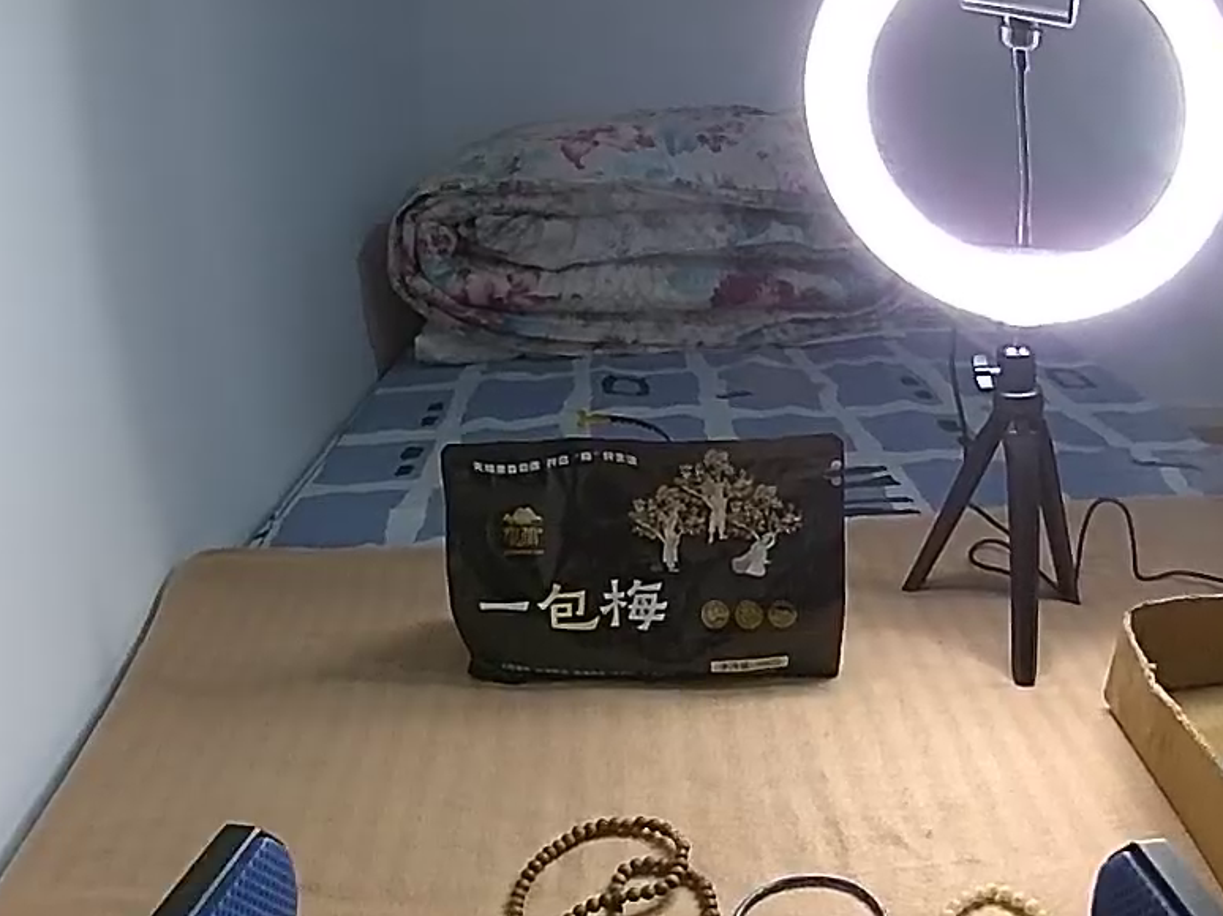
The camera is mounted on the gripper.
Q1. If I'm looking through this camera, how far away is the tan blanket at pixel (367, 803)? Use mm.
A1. About 488mm

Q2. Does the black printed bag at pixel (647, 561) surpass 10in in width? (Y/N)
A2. N

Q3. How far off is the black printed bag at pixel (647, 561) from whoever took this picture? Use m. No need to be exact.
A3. About 0.57m

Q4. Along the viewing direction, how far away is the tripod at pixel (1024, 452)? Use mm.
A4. About 571mm

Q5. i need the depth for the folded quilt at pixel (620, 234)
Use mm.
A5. About 1239mm

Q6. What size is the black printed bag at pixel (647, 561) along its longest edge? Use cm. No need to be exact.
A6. About 23cm

